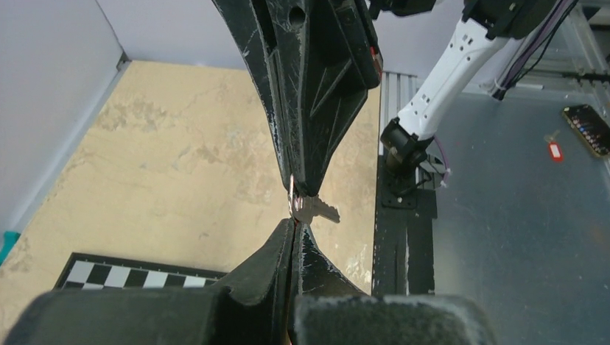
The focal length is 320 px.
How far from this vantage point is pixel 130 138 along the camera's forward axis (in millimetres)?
764

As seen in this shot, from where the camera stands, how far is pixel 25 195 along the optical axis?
0.68m

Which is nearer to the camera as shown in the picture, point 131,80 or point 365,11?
point 365,11

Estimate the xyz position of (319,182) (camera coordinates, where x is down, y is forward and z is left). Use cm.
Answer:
(0.5, 15.3, -0.7)

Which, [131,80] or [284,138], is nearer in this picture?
[284,138]

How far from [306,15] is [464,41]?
1.336ft

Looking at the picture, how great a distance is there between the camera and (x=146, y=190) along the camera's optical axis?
2.264ft

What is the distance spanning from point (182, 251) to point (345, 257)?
1.037 ft

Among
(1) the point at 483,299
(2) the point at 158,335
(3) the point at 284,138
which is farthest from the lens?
(1) the point at 483,299

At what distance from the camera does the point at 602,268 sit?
0.57 meters

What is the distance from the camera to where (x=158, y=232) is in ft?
2.09

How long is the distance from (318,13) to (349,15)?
0.02 m

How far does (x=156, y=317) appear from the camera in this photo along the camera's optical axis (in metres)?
0.03

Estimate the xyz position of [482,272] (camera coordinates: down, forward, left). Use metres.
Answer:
(0.187, 0.577, -0.331)

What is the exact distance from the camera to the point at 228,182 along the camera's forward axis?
2.279ft

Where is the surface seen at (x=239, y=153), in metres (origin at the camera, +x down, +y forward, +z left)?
(-0.044, 0.735, 0.150)

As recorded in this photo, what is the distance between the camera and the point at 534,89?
0.81m

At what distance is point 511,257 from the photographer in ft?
1.93

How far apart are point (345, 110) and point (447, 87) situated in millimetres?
384

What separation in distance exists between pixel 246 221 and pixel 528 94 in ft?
2.56

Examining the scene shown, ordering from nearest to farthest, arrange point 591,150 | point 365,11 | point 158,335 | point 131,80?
point 158,335
point 365,11
point 591,150
point 131,80

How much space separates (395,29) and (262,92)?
70.8cm

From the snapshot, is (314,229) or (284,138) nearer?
(284,138)
